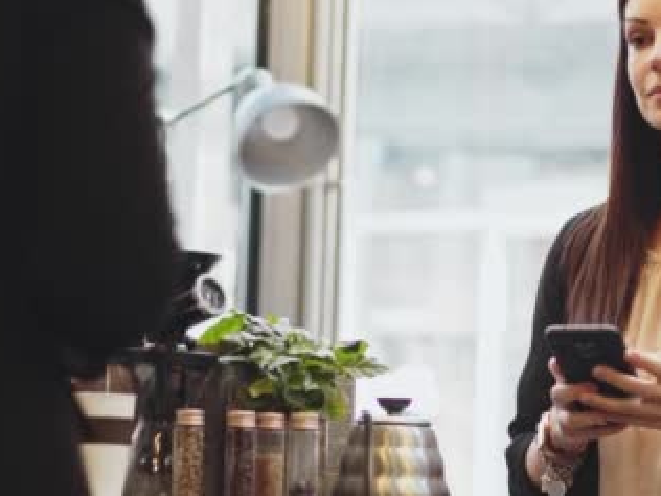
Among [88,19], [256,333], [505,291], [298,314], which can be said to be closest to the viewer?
[88,19]

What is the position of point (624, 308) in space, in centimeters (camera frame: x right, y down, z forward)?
(42, 9, 271)

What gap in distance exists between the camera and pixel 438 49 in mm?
9400

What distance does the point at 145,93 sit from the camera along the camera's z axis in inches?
58.6

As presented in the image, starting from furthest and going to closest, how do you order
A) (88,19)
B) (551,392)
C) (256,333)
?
(256,333), (551,392), (88,19)

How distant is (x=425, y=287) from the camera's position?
9.44 meters

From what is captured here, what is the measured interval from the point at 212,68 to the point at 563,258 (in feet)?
8.42

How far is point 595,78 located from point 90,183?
779 cm

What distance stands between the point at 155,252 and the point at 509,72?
7.96 m

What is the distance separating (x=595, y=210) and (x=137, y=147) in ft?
4.95

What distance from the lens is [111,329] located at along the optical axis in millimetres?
1531

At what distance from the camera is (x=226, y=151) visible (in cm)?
532

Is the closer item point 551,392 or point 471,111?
point 551,392

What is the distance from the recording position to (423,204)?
9808 millimetres

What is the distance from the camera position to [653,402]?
2392 millimetres

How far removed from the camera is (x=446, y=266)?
31.1ft

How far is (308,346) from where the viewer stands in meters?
3.02

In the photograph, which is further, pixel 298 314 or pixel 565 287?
pixel 298 314

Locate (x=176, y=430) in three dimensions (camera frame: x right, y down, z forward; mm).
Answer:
(-230, 273, 2889)

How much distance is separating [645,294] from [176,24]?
2702mm

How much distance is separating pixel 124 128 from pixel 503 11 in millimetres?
7732

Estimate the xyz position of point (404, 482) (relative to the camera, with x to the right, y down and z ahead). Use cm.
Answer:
(11, 34, 278)

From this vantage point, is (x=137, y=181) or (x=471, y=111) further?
(x=471, y=111)
